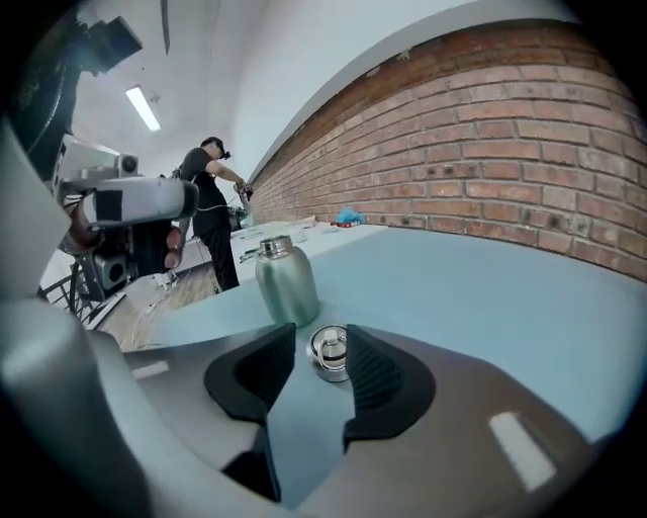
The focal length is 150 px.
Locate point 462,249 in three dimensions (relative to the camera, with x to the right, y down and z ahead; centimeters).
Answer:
(34.1, -2.7, 30.1)

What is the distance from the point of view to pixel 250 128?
1267mm

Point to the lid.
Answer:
[331,350]

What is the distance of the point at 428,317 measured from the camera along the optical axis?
170 mm

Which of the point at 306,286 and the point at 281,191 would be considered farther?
the point at 281,191

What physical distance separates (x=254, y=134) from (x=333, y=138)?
110.5 cm

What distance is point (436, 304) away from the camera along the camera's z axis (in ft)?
0.610

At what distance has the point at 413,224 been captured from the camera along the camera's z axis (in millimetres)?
495

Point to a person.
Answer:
(210, 197)

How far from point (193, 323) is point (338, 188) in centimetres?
78.2

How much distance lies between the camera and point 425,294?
0.683 ft

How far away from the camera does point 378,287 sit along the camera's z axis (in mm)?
249

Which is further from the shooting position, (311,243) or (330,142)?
(330,142)

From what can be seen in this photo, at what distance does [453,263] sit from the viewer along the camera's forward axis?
264 millimetres

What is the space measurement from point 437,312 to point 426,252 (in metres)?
0.201

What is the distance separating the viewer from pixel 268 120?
88.2 centimetres

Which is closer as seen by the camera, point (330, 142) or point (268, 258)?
point (268, 258)

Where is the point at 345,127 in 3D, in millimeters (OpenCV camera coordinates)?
(102, -601, 572)

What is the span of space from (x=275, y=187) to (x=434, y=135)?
1435mm

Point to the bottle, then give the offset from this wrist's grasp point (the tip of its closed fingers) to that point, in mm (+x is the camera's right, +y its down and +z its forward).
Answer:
(287,284), offset (-34, -25, 68)
